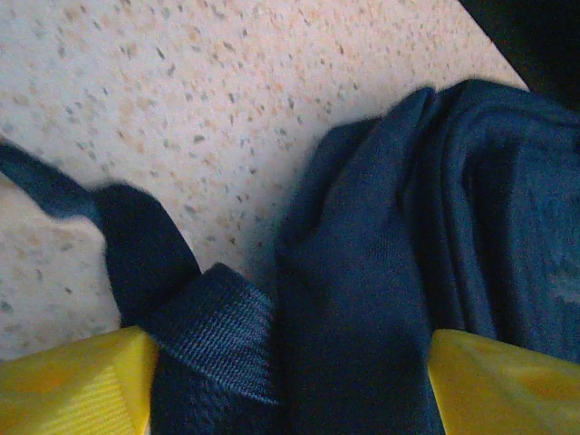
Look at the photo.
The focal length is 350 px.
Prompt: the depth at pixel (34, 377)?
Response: ~6.8 cm.

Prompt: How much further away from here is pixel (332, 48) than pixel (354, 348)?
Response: ~6.8 cm.

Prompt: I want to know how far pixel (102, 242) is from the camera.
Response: ~10.4 cm.

